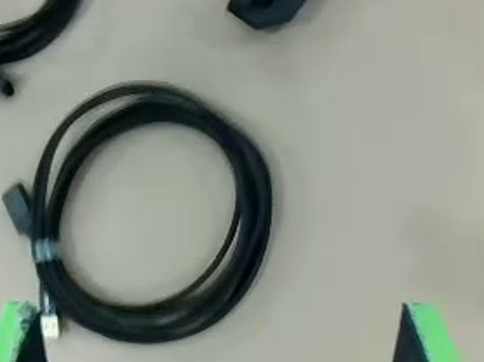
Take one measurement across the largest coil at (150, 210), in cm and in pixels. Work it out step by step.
True span ≈ 15.6 cm
Opposite edges: (66, 319), (225, 116)
Apparent span = √((225 − 66)² + (319 − 116)²) = 258 px
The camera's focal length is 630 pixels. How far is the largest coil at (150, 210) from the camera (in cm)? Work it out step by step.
Distance from the camera = focal length × true span ÷ apparent span = 630 × 15.6 ÷ 258 = 38.1 cm
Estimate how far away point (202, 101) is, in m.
0.383
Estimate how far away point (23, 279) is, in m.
0.398
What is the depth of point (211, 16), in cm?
40.9
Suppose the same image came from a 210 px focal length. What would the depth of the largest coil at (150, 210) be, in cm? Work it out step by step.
Distance from the camera = focal length × true span ÷ apparent span = 210 × 15.6 ÷ 258 = 12.7 cm
